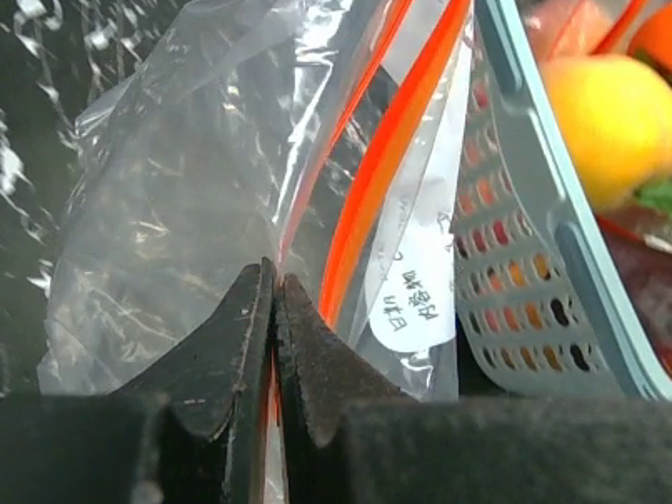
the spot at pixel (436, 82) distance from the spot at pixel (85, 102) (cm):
28.1
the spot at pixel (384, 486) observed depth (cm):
3.2
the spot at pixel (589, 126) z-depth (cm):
31.2
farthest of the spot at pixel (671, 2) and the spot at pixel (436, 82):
spot at pixel (671, 2)
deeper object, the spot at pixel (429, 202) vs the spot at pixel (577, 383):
spot at pixel (577, 383)
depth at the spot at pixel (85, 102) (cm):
38.1
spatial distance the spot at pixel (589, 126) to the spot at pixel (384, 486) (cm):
31.1
